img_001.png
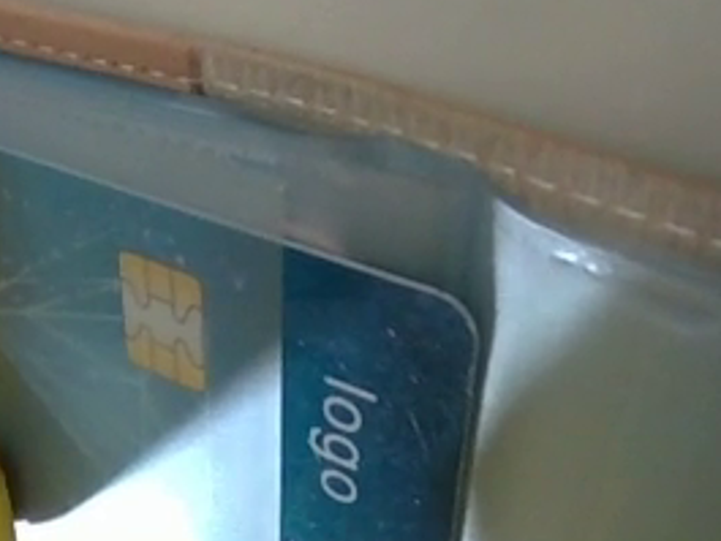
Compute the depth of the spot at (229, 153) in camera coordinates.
8.0 centimeters
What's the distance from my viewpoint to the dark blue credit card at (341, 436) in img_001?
8.4 centimeters
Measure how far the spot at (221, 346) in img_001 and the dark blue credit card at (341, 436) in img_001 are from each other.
1.3 centimeters
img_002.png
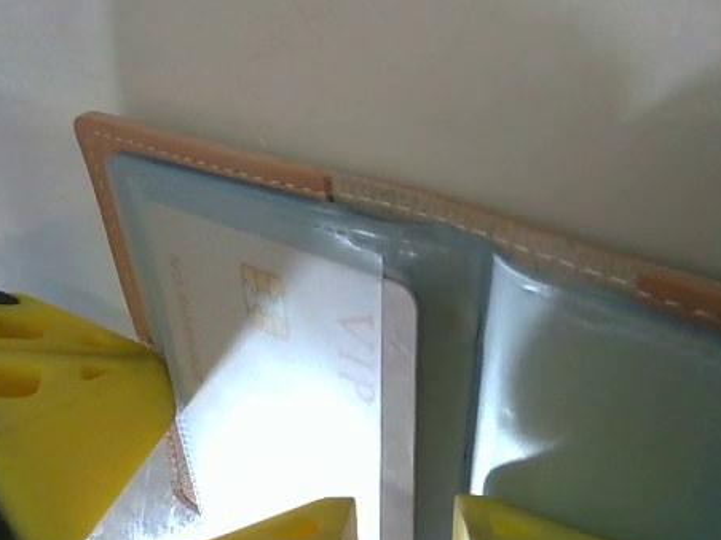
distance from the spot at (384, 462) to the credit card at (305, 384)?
1.8 centimeters
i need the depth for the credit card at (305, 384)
10.3 centimeters
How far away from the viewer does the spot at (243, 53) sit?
9.3 centimeters
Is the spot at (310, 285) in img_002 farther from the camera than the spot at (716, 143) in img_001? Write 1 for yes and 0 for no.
1
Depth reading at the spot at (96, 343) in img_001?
9.7 centimeters
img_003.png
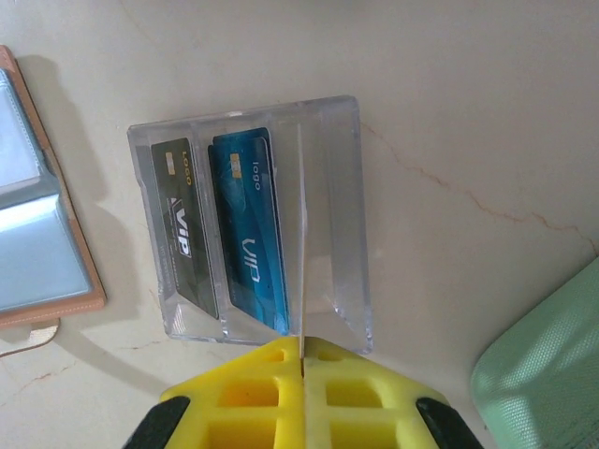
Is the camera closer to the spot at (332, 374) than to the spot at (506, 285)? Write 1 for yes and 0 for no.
1
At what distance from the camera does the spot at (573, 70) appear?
17.6 centimeters
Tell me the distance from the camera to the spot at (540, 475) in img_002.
8.3 centimeters
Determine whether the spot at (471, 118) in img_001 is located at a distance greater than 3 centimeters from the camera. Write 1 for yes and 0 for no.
1
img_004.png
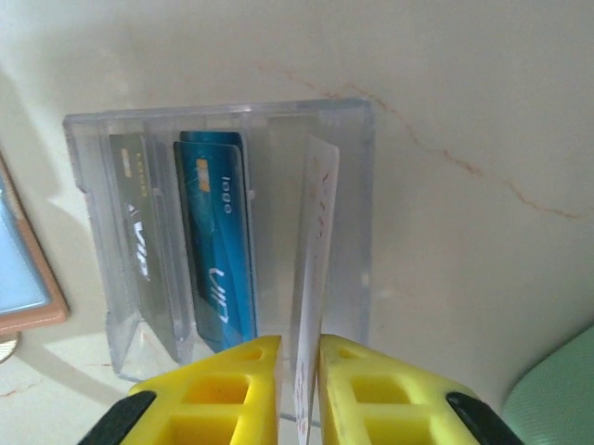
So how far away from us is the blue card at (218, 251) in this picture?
12.2 centimeters
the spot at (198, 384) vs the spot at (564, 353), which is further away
the spot at (564, 353)
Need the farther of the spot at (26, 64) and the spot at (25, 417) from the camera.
the spot at (25, 417)
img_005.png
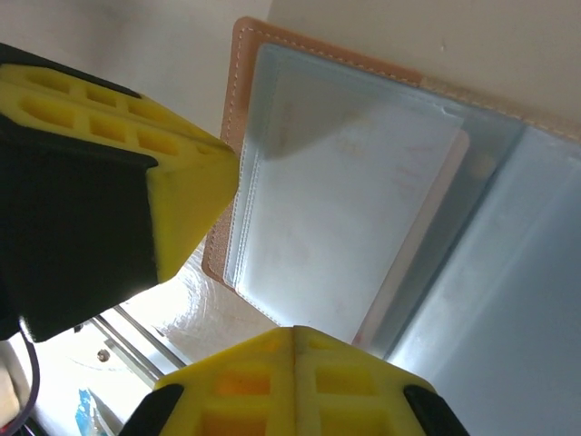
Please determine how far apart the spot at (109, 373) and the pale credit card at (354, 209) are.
28.3 centimeters
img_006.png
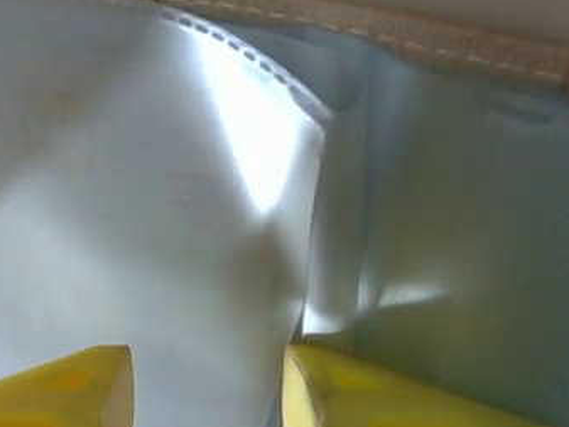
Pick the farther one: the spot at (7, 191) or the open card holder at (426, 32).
the spot at (7, 191)
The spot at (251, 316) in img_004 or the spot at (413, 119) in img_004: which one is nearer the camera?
the spot at (251, 316) in img_004
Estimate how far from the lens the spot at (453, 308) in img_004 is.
16.5 centimeters
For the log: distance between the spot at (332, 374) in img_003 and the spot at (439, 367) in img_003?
17.5 centimeters
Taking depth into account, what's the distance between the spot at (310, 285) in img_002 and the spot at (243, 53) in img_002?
3.5 centimeters
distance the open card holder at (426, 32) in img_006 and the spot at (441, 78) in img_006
0.5 centimeters
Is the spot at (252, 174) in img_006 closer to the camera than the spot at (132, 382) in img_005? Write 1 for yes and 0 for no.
1
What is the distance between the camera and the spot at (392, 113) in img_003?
18.8 centimeters
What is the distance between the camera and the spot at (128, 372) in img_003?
24.5 centimeters
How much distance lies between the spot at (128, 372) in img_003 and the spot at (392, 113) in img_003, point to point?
23.2 centimeters
